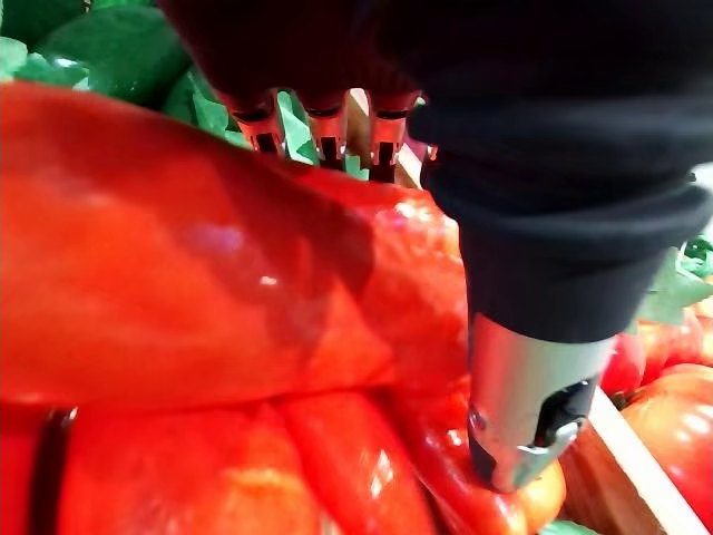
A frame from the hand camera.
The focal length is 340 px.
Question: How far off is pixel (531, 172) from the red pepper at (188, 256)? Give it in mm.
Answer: 51

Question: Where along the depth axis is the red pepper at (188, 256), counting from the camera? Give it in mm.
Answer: 53

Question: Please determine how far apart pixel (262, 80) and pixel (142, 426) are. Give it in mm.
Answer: 71

